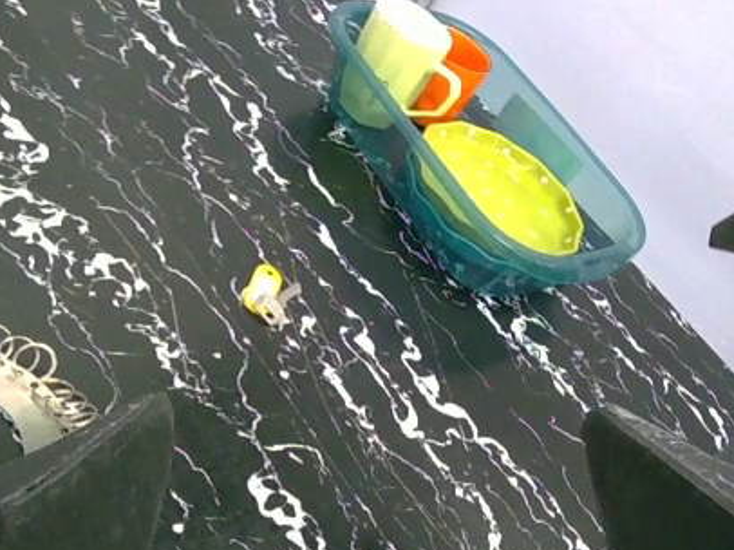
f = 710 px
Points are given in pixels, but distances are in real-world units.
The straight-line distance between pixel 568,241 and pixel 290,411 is 37.7 centimeters.
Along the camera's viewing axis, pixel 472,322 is 62.8 centimeters out.
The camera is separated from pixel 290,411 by 48.1 centimeters.
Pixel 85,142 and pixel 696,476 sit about 55.3 centimeters from each other.
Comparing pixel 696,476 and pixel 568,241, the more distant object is pixel 568,241.
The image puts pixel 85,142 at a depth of 56.2 centimeters.
